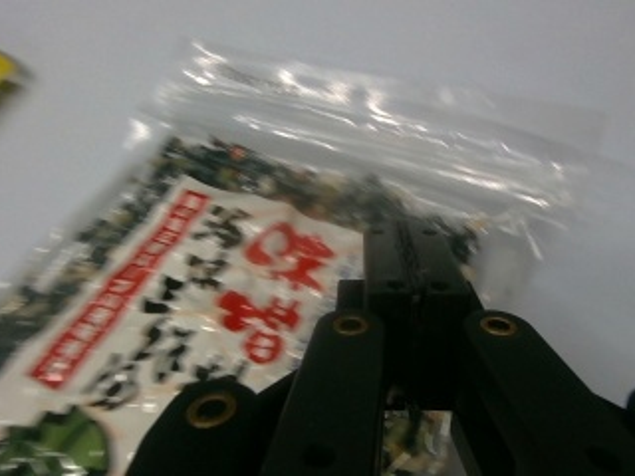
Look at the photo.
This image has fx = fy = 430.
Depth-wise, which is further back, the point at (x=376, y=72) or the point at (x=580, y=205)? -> The point at (x=376, y=72) is deeper.
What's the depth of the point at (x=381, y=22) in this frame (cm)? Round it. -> It's 23 cm away.
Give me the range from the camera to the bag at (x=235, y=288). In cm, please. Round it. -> That's 14 cm.
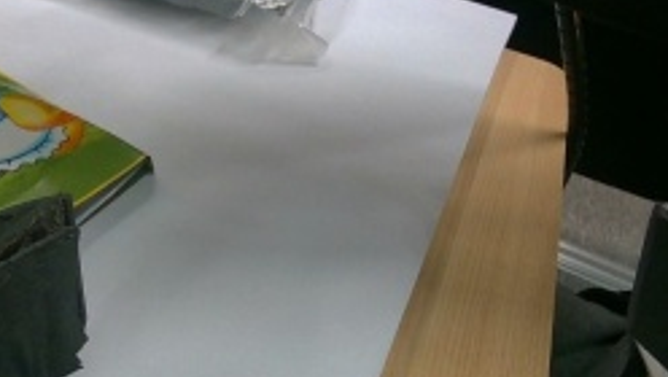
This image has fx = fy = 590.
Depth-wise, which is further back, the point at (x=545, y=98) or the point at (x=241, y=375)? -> The point at (x=545, y=98) is deeper.
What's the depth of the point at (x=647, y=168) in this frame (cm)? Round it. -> It's 123 cm away.
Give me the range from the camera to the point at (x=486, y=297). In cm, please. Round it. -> That's 25 cm.
